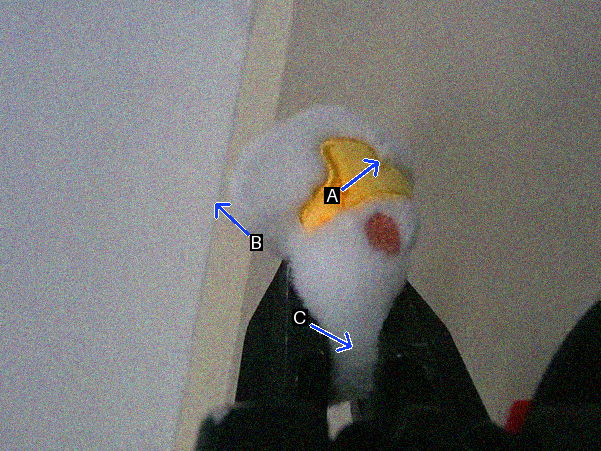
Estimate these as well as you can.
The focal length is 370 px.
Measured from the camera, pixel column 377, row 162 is 7.5 centimeters away.
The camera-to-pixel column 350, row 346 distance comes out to 6.2 centimeters.
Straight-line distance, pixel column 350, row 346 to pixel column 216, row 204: 48.2 centimeters.
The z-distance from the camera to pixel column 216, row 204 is 52.4 centimeters.
